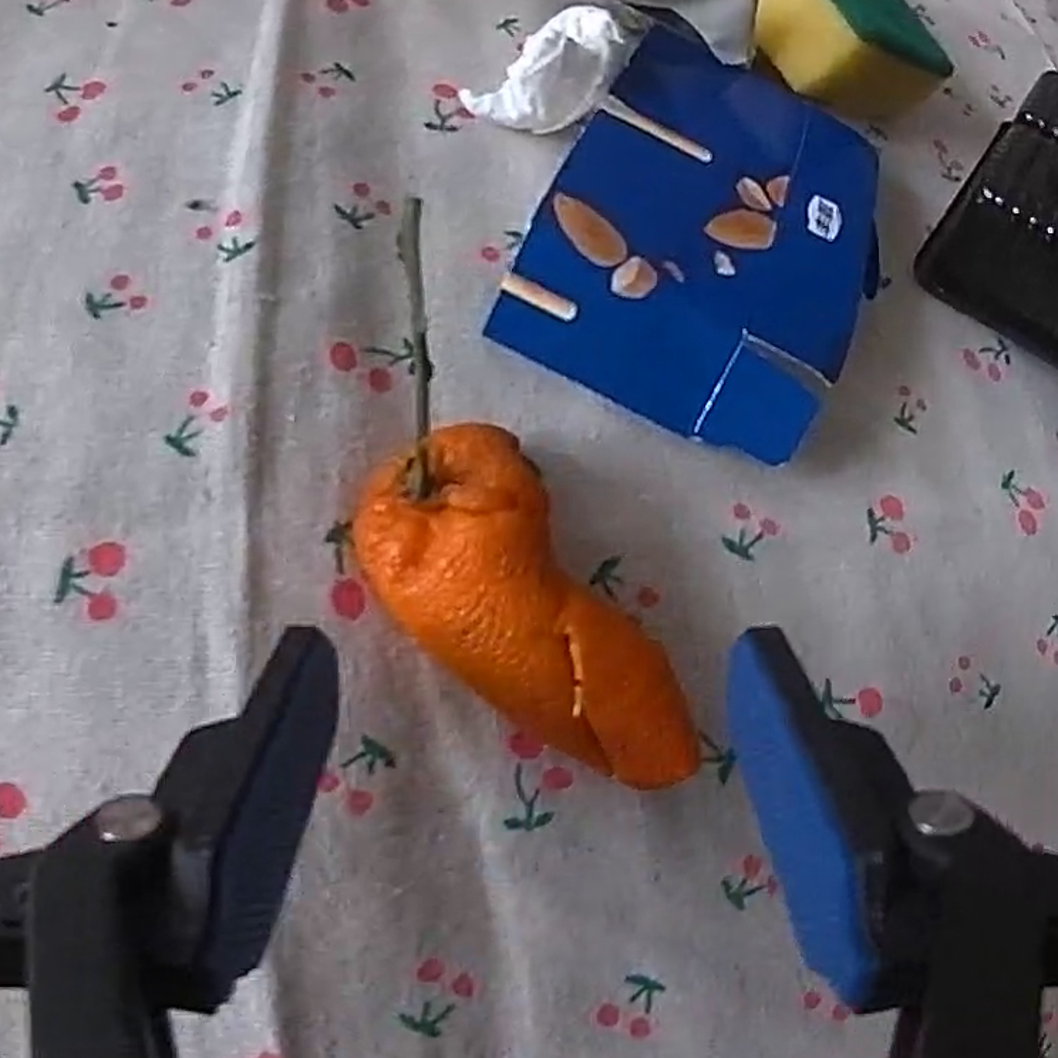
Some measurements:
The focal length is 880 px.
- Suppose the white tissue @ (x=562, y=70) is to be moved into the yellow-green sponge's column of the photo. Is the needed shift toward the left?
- No
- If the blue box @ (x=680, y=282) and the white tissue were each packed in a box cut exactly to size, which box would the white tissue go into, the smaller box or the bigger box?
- The smaller box
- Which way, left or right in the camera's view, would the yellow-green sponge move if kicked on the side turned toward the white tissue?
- Right
